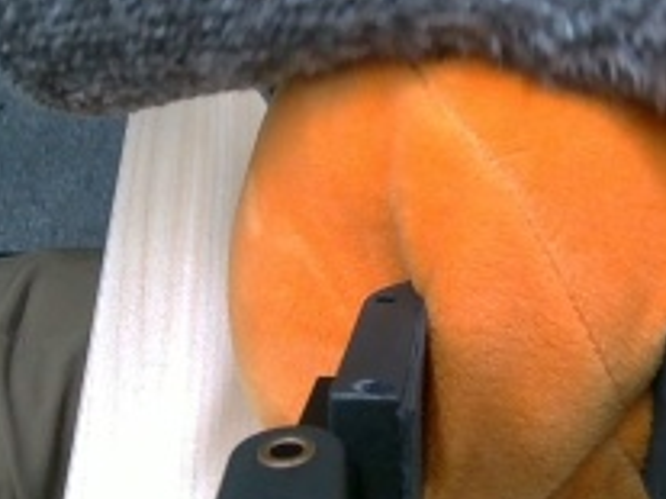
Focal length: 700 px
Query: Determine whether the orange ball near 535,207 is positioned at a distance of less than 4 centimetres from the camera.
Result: no
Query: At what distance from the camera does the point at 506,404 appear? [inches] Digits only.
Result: 3.2
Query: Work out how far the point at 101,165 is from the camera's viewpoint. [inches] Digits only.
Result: 48.2
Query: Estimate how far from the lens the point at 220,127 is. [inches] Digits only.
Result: 10.8
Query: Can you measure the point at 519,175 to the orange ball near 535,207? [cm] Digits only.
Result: 0.4
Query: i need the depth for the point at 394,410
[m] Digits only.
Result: 0.068
